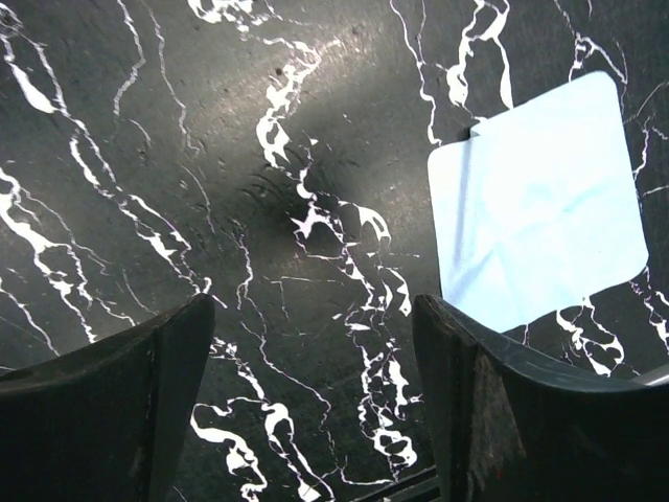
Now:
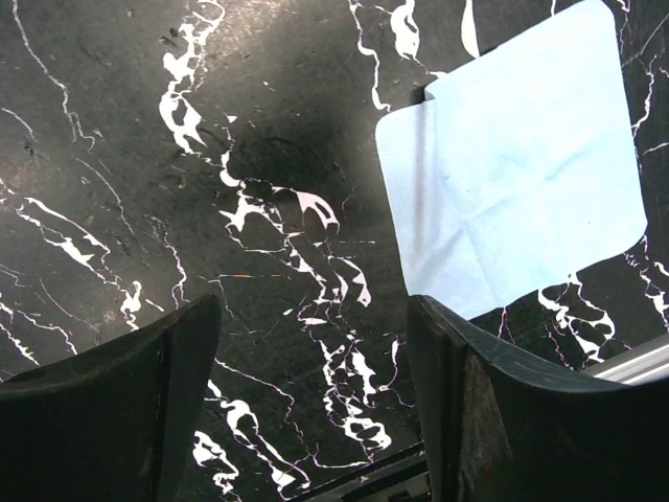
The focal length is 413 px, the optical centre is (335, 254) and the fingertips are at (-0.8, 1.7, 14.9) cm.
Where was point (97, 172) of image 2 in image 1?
[195, 177]
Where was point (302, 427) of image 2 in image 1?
[335, 436]
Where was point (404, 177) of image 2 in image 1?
[448, 201]
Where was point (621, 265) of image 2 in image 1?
[627, 292]
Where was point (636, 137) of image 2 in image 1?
[636, 181]
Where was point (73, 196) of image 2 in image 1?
[170, 196]
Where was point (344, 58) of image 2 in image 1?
[408, 101]
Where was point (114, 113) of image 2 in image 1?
[219, 130]
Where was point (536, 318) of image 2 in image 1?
[555, 338]
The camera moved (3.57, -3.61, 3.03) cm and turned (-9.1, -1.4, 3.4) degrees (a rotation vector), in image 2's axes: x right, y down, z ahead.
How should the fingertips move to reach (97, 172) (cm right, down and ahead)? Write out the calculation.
Same point in image 1: (195, 177)
Lens distortion: small
With the camera's turn undone = (195, 177) rotated by (9.1, 1.4, -3.4) degrees = (194, 116)
Parallax in x = 194 - 97 = 97 px
Pixels from centre = 194 - 335 = -141 px
Depth = (focal length × move right - pixels from centre × move ahead) / parallax = (413 × 3.57 - (-141) × 3.03) / 97 = (1474.41 - (-427.23)) / 97 = 1901.64 / 97 = 19.6 cm
Right of the camera ≈ -11.4 cm
Down from the camera ≈ -4.0 cm
Offset = (right, down, depth) - fingertips = (-11.4, -4.0, 19.6) - (-0.8, 1.7, 14.9) = (-10.6, -5.7, 4.7) cm
Would the fingertips close on that exact spot? no
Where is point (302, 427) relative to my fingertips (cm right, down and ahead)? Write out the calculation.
Same point in image 1: (335, 436)
Lens distortion: small
With the camera's turn undone = (335, 436) rotated by (9.1, 1.4, -3.4) degrees = (353, 362)
Parallax in y = 362 - 427 = -65 px
Pixels from centre = 362 - 254 = 108 px
Depth = (focal length × move down - pixels from centre × move ahead) / parallax = (413 × (-3.61) - 108 × 3.03) / (-65) = (-1490.93 - 327.24) / (-65) = -1818.17 / (-65) = 28.0 cm
Right of the camera = (x - centre x) × depth / focal length = (302 - 335) × 28.0 / 413 = -2.2 cm
Down from the camera = (y - centre y) × depth / focal length = (427 - 254) × 28.0 / 413 = 11.7 cm
Offset = (right, down, depth) - fingertips = (-2.2, 11.7, 28.0) - (-0.8, 1.7, 14.9) = (-1.4, 10.0, 13.1) cm
Would the fingertips close on that exact spot? no
